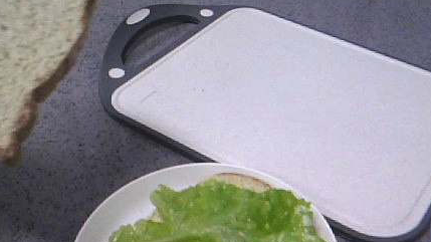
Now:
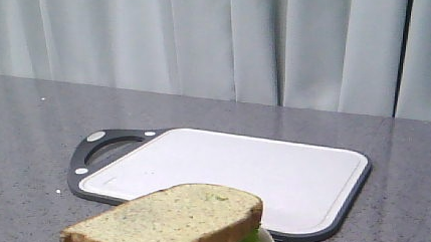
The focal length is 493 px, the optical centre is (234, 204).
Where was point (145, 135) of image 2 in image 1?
[200, 14]
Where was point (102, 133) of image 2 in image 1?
[147, 11]
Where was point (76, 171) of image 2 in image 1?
[110, 72]
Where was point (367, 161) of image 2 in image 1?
out of view
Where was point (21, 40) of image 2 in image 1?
out of view
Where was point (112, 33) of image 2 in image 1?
out of view
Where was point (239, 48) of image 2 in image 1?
out of view
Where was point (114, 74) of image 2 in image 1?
out of view
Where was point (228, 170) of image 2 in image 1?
[297, 98]
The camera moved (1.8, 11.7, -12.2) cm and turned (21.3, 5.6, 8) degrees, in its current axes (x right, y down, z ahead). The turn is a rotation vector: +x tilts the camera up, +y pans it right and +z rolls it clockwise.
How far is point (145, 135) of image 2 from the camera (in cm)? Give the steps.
Same point in image 1: (200, 14)
Lens distortion: small
Corrected for the turn = (200, 14) rotated by (-21.3, -5.6, -8) degrees = (142, 214)
Shift in y = 214 − 135 = 79 px
Pixels from centre = 214 − 204 = 10 px
Depth = (focal length × move down − pixels from centre × move ahead) / shift = (493 × 11.7 − 10 × (-12.2)) / 79 = (5768.1 − (-122)) / 79 = 5890.1 / 79 = 74.6 cm
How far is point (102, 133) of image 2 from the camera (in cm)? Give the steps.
Same point in image 1: (147, 11)
Lens distortion: small
Corrected for the turn = (147, 11) rotated by (-21.3, -5.6, -8) degrees = (91, 217)
Shift in y = 217 − 133 = 84 px
Pixels from centre = 217 − 204 = 13 px
Depth = (focal length × move down − pixels from centre × move ahead) / shift = (493 × 11.7 − 13 × (-12.2)) / 84 = (5768.1 − (-158.6)) / 84 = 5926.7 / 84 = 70.6 cm
